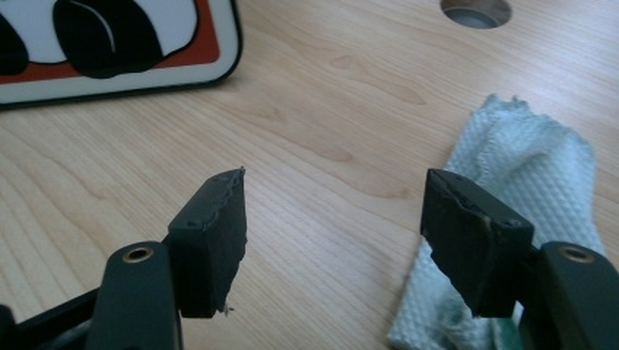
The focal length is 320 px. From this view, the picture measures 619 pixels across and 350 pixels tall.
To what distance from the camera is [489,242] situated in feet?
0.22

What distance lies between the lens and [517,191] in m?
0.12

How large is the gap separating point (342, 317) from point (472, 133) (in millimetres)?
103

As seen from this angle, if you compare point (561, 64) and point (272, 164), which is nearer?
point (272, 164)

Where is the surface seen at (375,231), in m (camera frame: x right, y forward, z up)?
(0.031, 0.145, -0.026)

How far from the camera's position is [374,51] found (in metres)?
0.20

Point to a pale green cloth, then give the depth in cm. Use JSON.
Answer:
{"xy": [514, 168], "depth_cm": 12.5}

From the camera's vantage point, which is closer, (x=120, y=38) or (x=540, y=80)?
(x=120, y=38)

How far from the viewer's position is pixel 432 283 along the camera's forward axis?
12.2 centimetres

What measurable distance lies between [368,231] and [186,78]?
13.4 centimetres

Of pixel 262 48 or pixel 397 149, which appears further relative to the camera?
pixel 262 48

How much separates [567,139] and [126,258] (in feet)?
0.50

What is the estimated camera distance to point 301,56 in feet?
0.67

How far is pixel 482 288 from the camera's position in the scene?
7.1cm

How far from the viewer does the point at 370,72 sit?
7.70 inches

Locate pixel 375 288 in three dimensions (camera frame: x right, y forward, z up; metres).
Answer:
(0.028, 0.132, -0.047)

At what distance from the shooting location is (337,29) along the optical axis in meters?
0.22

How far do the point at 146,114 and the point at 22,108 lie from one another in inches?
3.12
